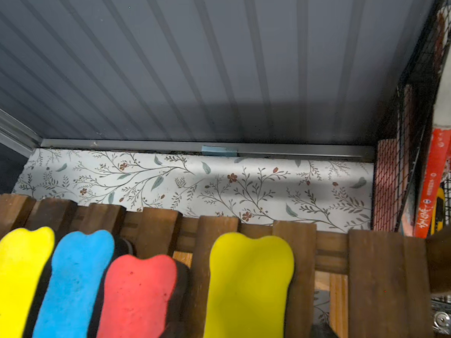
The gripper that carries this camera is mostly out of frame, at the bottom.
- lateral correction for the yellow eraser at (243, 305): Left by 0.3 cm
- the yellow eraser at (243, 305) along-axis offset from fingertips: 1.4 cm
